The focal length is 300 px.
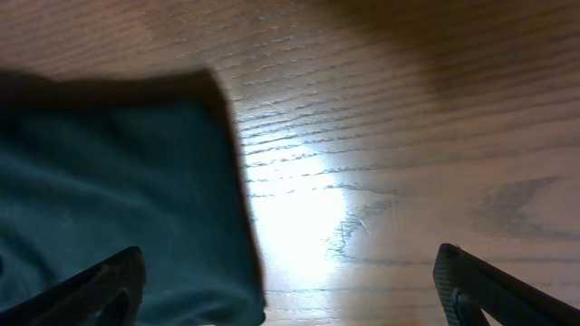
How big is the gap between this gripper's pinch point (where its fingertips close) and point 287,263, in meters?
0.100

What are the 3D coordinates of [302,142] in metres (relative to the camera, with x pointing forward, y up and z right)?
(0.154, 0.010, 0.008)

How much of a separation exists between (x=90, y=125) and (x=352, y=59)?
0.441 feet

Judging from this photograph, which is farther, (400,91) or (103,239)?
(103,239)

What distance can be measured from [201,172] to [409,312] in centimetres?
16.6

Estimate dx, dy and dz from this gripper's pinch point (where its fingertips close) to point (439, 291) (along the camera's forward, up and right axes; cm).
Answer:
(-0.2, -0.6, 4.9)

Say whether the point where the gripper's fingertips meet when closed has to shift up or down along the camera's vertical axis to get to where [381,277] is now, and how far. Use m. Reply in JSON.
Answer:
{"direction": "down", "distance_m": 0.039}

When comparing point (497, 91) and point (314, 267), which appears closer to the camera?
point (497, 91)

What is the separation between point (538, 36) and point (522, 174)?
0.067 metres

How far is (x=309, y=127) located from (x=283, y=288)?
11.6cm

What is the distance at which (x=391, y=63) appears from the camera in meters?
0.133

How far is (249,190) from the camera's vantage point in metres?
0.169

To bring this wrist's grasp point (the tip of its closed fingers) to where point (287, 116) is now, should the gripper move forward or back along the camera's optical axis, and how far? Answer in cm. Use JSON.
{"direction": "forward", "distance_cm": 5.4}

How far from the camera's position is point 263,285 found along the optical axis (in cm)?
20.1

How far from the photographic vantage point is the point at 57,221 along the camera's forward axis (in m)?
0.175

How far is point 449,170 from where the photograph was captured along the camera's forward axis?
0.152 m

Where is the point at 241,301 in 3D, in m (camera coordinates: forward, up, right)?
(0.198, -0.094, -0.031)

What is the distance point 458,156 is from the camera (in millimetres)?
149

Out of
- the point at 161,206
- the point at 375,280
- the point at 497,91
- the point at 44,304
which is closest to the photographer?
the point at 44,304

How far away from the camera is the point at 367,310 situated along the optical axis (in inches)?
7.92

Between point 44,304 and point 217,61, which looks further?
point 217,61

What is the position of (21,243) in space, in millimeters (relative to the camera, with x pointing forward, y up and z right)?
(189, -53, -172)

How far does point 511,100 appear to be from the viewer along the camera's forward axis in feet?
0.442

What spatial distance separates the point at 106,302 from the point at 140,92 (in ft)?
0.350

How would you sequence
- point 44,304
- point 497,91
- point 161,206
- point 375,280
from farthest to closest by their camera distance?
point 375,280 > point 161,206 > point 497,91 > point 44,304

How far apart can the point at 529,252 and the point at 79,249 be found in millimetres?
272

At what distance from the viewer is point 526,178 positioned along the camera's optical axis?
0.150 m
